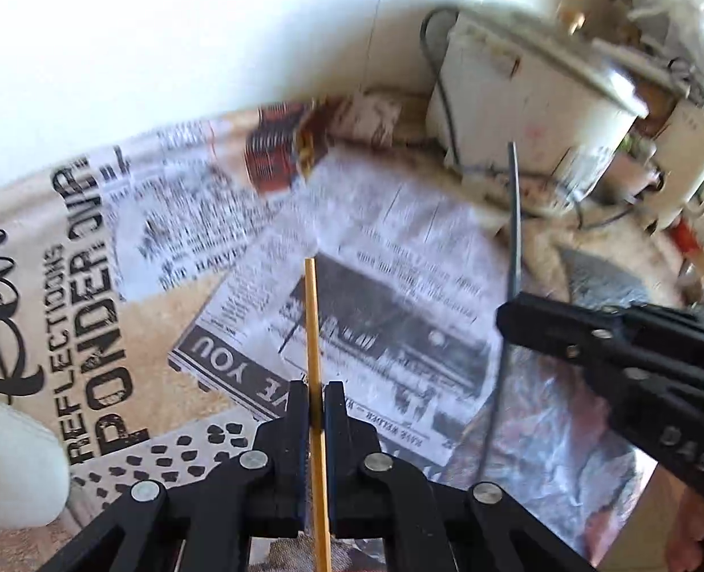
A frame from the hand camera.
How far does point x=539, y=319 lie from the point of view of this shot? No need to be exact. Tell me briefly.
Measured from the camera, point x=539, y=319 is 5 inches away.
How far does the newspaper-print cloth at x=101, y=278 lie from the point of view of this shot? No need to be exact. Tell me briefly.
Measured from the camera, the newspaper-print cloth at x=101, y=278 is 10 inches away.
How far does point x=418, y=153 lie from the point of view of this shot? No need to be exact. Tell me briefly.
Measured from the camera, point x=418, y=153 is 17 inches away.
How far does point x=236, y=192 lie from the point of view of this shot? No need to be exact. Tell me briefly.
Measured from the camera, point x=236, y=192 is 13 inches away.
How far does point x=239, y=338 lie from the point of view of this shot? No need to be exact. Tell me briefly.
Measured from the camera, point x=239, y=338 is 9 inches away.
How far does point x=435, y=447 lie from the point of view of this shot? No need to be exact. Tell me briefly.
Measured from the camera, point x=435, y=447 is 9 inches away.
